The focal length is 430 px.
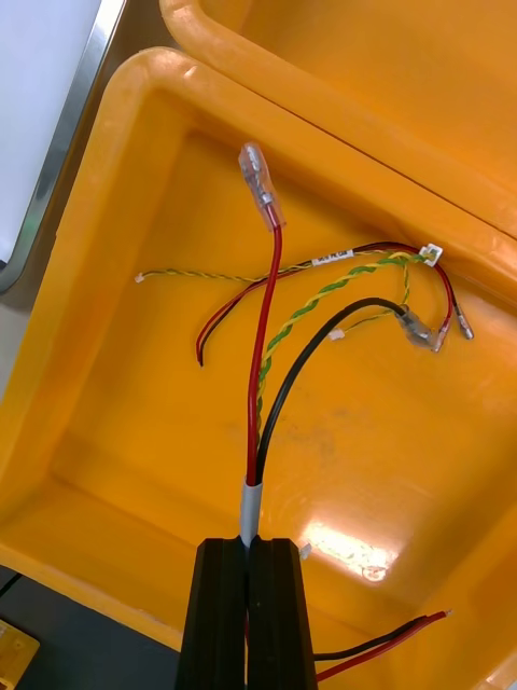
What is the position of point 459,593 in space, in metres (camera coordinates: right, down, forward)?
(0.149, 0.177, 0.299)

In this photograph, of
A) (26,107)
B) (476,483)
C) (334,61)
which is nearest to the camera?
(334,61)

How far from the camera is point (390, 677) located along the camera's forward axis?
30.2 centimetres

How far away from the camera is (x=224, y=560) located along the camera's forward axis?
0.095 m

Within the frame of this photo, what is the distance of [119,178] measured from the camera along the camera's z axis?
191 millimetres

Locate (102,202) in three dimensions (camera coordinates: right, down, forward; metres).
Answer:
(-0.066, -0.064, 0.191)

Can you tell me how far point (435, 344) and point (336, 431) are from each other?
0.277 feet

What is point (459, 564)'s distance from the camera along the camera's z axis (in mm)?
305

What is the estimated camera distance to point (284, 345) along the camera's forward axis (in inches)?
10.61

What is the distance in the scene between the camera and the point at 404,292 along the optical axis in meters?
0.252

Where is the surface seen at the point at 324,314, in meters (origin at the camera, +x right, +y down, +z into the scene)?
(0.046, -0.019, 0.261)

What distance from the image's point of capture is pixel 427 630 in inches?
12.14

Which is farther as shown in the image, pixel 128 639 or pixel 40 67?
pixel 128 639

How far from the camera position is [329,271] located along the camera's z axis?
25.3 centimetres

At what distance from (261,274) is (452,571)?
25.7 cm

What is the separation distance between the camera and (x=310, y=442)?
288 mm

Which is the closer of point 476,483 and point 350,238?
point 350,238

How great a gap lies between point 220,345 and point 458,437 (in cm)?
16.6

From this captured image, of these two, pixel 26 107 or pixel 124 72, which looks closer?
pixel 124 72

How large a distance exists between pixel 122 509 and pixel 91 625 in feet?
4.879

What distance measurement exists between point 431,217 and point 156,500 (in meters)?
0.265

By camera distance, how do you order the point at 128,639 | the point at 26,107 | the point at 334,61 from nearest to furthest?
the point at 334,61, the point at 26,107, the point at 128,639
